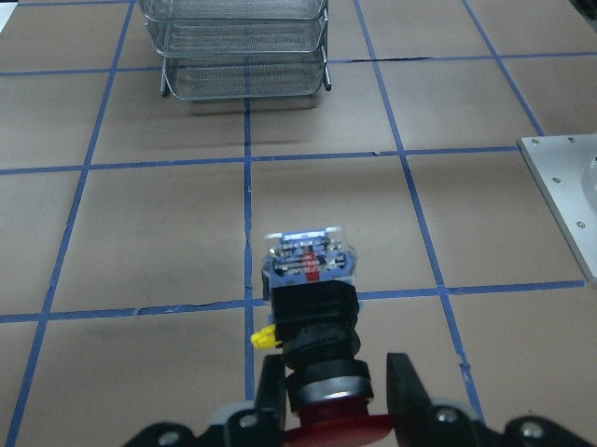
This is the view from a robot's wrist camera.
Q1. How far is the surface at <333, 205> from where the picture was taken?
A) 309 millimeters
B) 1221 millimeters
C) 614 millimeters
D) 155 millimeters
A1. C

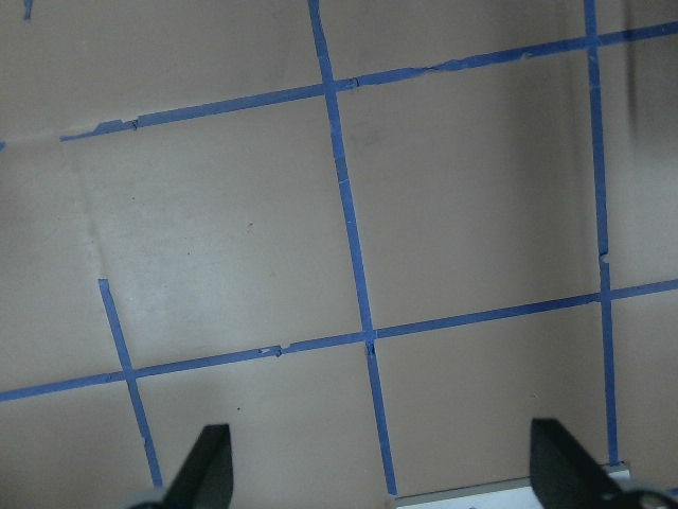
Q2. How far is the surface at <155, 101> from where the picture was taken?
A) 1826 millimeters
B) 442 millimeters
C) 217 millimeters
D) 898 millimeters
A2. B

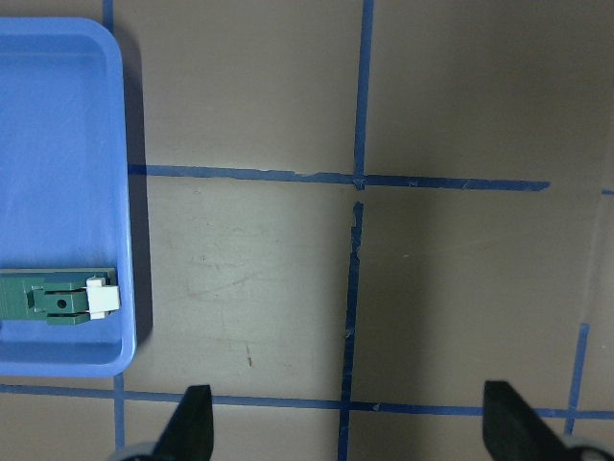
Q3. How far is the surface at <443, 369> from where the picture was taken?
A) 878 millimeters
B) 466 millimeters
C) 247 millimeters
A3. B

